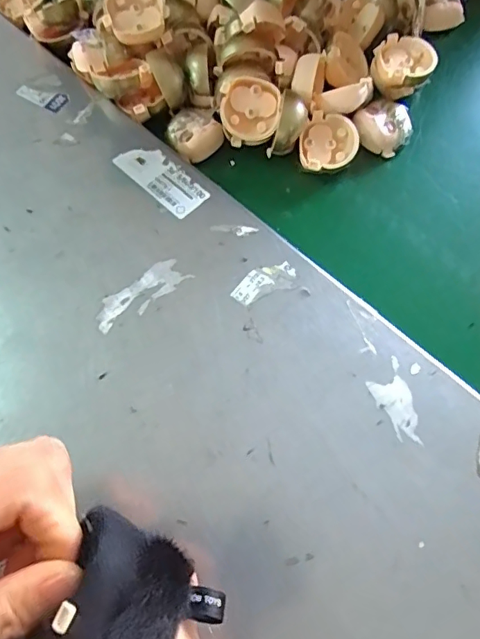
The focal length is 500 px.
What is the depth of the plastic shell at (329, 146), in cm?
40.9
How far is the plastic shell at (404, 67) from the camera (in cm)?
42.4
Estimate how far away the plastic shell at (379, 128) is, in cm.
42.1
